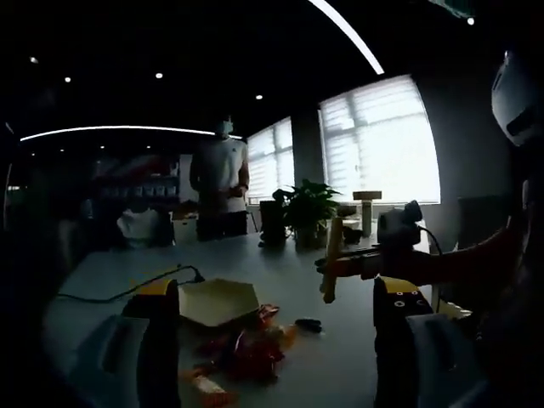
I'm wondering how far the surface at 369,127 is from the surface at 341,325.
8.3 feet

Along the viewing direction, how far away is the surface at 336,176?
8.5 feet

the surface at 131,237 vs the surface at 341,325, which is further away
the surface at 131,237

Q: distance between the surface at 318,286 and the surface at 131,237?
3.5 feet

I'm wondering how far the surface at 382,166 is from the surface at 336,176.
2.4 feet

What's the depth to the surface at 382,166?
6.7 feet

